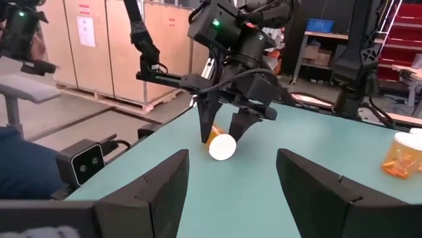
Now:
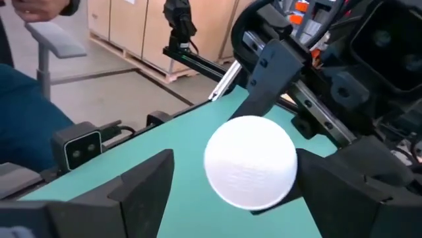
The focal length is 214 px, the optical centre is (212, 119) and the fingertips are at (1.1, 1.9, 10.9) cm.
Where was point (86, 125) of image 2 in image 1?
[86, 141]
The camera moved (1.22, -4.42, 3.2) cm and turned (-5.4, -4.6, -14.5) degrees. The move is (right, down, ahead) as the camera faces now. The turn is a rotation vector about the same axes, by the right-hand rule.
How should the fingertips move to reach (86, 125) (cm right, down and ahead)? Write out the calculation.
Match in image 1: (86, 141)
Lens distortion: small
Without the rotation = (86, 141) rotated by (5.4, 4.6, 14.5) degrees = (109, 92)
Shift in y = 92 − 125 = -33 px
Pixels from centre = 92 − 119 = -27 px
Depth = (focal length × move down − pixels from centre × move ahead) ÷ shift = (214 × (-4.42) − (-27) × 3.2) ÷ (-33) = (-945.88 − (-86.4)) ÷ (-33) = -859.48 ÷ (-33) = 26.0 cm
Right of the camera = (x − centre x) × depth ÷ focal length = (86 − 212) × 26.0 ÷ 214 = -15.3 cm
Down from the camera = (y − centre y) × depth ÷ focal length = (125 − 119) × 26.0 ÷ 214 = 0.7 cm
From the fingertips = (right, down, depth) − fingertips = (-15.3, 0.7, 26.0) − (1.1, 1.9, 10.9) = (-16.4, -1.2, 15.1) cm
Would the fingertips close on that exact spot? no
